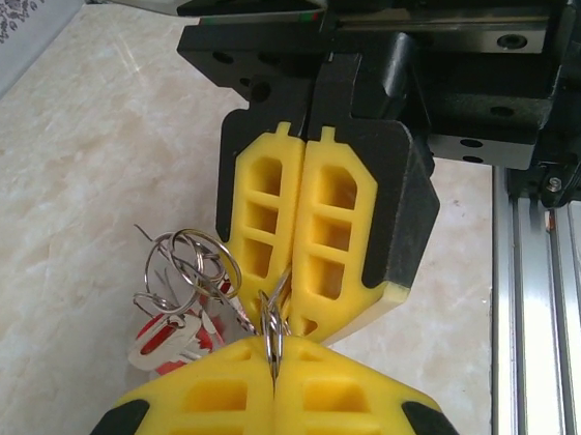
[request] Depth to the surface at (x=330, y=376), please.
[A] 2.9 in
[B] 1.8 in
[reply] A
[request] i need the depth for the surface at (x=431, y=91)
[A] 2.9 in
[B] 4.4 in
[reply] B
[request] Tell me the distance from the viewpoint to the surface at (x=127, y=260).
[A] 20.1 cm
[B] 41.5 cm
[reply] B
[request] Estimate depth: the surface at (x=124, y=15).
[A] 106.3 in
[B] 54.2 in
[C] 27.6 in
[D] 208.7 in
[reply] C
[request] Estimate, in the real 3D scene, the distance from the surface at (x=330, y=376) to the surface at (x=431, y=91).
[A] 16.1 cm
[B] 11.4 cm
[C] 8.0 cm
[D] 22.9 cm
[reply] C
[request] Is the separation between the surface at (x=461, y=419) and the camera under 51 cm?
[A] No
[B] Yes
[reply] B
